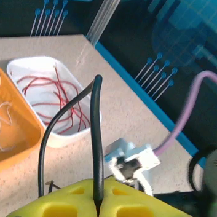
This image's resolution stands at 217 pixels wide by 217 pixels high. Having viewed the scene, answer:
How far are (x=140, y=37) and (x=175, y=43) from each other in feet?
0.432

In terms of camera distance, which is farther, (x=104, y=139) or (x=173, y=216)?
(x=104, y=139)

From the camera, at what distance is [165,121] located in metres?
0.830

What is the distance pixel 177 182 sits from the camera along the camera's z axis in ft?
2.133

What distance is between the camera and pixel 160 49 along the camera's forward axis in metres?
0.811

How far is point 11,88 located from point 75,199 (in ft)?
1.577

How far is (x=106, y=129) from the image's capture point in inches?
25.68

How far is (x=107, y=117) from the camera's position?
68.2cm

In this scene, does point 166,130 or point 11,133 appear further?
point 166,130

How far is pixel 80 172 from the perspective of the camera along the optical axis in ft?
1.717

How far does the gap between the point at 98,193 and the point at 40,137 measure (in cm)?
40.0

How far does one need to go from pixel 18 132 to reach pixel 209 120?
56.6 cm

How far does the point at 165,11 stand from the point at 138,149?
0.643m

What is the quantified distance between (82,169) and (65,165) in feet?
0.129

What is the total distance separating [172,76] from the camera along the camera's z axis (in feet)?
2.640

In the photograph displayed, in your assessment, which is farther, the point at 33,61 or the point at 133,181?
the point at 33,61

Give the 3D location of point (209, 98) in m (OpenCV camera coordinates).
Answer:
(0.306, -0.030, 0.743)

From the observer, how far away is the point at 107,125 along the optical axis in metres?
0.663

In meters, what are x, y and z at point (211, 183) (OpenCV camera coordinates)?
(0.086, 0.064, 0.206)

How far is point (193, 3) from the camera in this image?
70.8 centimetres

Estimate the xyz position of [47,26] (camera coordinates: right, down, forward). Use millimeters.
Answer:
(-206, -273, 785)

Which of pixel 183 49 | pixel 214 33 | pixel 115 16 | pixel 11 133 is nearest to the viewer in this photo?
pixel 11 133

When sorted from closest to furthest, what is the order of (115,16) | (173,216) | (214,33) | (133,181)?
(173,216), (133,181), (214,33), (115,16)
